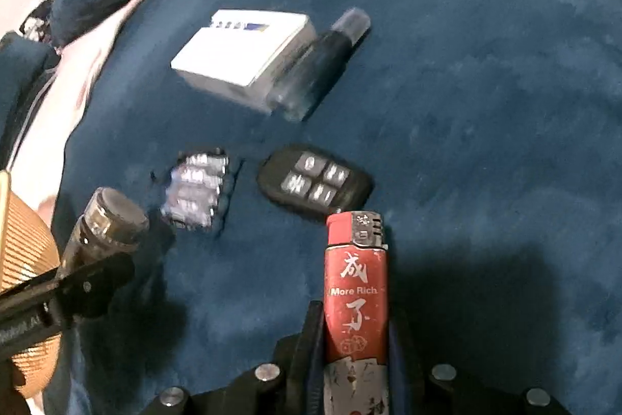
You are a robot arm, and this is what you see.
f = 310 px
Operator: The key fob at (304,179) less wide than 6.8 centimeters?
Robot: Yep.
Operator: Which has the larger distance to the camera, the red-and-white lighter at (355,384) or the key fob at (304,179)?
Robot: The key fob.
